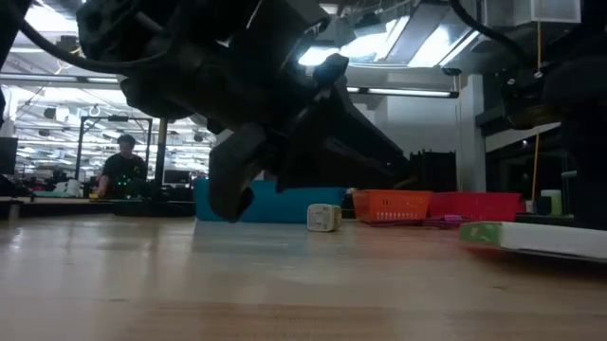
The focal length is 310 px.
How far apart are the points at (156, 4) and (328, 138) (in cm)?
17.2
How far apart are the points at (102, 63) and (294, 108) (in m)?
0.166
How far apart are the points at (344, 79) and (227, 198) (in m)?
0.139
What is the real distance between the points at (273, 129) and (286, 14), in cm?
6.5
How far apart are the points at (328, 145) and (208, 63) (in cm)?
10.6
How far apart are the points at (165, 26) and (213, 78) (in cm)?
6.9
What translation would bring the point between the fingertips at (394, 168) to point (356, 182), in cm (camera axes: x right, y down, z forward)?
-2.9, 1.0, -0.9
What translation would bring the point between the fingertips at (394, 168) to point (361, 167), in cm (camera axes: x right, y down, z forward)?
-2.7, 0.0, -1.9
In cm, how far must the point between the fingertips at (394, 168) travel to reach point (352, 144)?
4.1
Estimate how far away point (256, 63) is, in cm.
19.5
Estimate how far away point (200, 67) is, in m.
0.223
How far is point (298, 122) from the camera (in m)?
0.188
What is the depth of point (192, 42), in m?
0.231
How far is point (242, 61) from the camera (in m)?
0.200
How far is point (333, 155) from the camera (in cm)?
20.4
